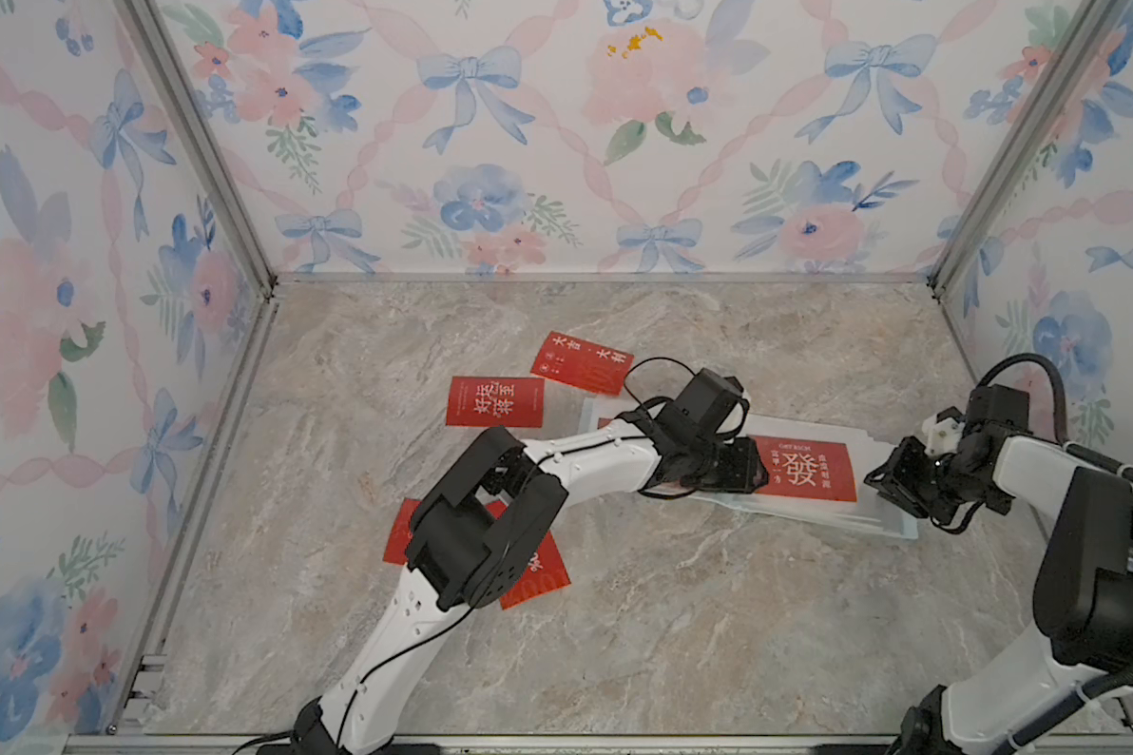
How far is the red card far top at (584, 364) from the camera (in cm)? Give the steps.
True size ≈ 14.2 cm
Endpoints: (541, 351), (628, 376)
Size in pixels = √((628 − 541)² + (376 − 351)²) = 91 px
Focal length ≈ 710 px
Distance = focal length × true size ÷ size in pixels = 710 × 14.2 ÷ 91 = 110.8 cm
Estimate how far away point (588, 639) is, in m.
0.854
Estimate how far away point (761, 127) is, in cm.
105.0
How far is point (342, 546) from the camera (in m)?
0.932
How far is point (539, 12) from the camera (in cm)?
91.9
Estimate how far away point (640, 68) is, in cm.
98.1
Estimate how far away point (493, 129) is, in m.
1.050
